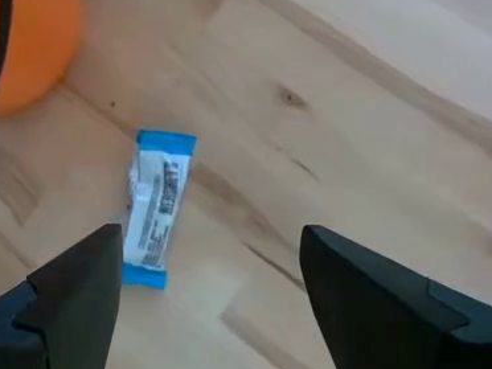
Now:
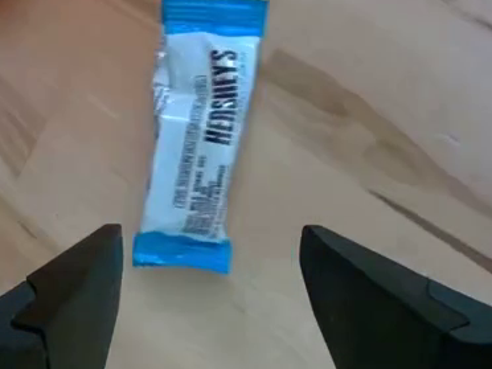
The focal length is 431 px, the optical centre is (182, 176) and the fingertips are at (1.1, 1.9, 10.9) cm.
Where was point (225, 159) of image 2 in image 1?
[168, 222]
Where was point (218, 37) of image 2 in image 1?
[169, 155]
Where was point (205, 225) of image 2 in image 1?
[155, 260]
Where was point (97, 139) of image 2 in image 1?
[84, 204]
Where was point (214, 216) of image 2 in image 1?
[160, 254]
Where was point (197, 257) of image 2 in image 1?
[147, 279]
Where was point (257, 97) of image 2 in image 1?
[187, 188]
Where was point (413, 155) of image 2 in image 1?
[265, 224]
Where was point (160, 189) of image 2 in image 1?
[132, 238]
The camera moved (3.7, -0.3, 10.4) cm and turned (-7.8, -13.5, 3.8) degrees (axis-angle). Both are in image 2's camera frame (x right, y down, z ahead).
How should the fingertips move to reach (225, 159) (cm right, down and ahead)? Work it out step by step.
In image 1: (168, 222)
Lens distortion: small
Corrected for the turn = (168, 222) rotated by (7.8, 13.5, -3.8) degrees = (272, 161)
Shift in x = 272 - 225 = 47 px
Pixels from centre = 272 - 182 = 90 px
Depth = (focal length * move right - pixels from centre * move ahead) / shift = (431 * 3.7 - 90 * 10.4) / 47 = (1594.7 - 936) / 47 = 658.7 / 47 = 14.0 cm
Right of the camera = (x - centre x) * depth / focal length = (225 - 182) * 14.0 / 431 = 1.4 cm
Down from the camera = (y - centre y) * depth / focal length = (159 - 176) * 14.0 / 431 = -0.6 cm
Offset = (right, down, depth) - fingertips = (1.4, -0.6, 14.0) - (1.1, 1.9, 10.9) = (0.3, -2.5, 3.1) cm
Between the fingers? no
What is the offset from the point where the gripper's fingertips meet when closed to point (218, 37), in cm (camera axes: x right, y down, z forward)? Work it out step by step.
In image 1: (169, 155)
Lens distortion: small
Corrected for the turn = (169, 155) rotated by (7.8, 13.5, -3.8) degrees = (269, 92)
Shift in y = 92 - 37 = 55 px
Pixels from centre = 92 - 176 = -84 px
Depth = (focal length * move down - pixels from centre * move ahead) / shift = (431 * (-0.3) - (-84) * 10.4) / 55 = (-129.3 - (-873.6)) / 55 = 744.3 / 55 = 13.5 cm
Right of the camera = (x - centre x) * depth / focal length = (218 - 182) * 13.5 / 431 = 1.1 cm
Down from the camera = (y - centre y) * depth / focal length = (37 - 176) * 13.5 / 431 = -4.4 cm
Offset = (right, down, depth) - fingertips = (1.1, -4.4, 13.5) - (1.1, 1.9, 10.9) = (0.0, -6.3, 2.6) cm
Between the fingers? no
